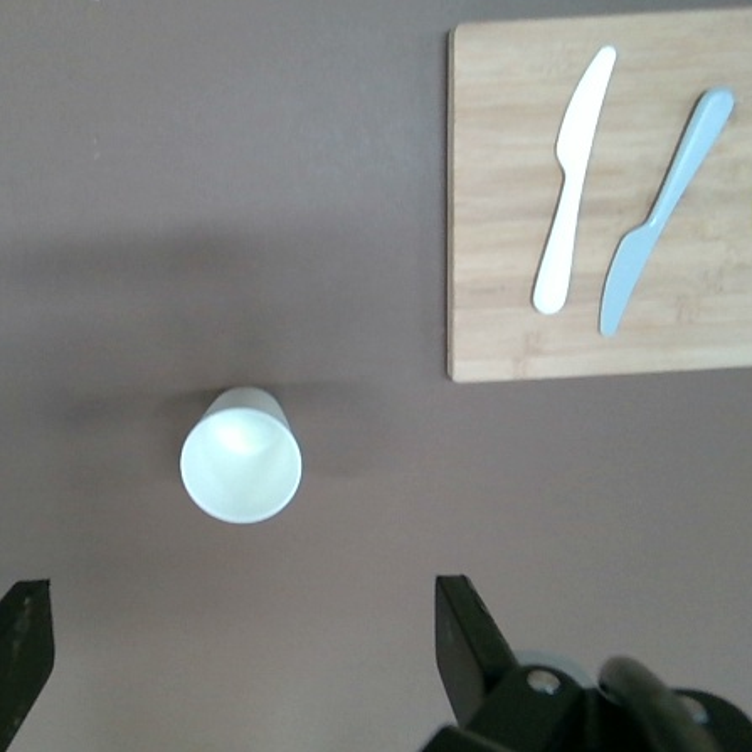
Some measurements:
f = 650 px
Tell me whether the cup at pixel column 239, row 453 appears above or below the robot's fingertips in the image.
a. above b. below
a
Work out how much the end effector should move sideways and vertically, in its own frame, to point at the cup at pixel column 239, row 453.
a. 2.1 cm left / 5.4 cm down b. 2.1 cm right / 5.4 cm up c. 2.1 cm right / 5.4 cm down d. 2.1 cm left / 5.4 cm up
a
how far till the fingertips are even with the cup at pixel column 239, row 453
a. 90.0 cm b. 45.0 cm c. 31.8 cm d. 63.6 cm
c
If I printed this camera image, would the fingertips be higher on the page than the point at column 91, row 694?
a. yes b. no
a
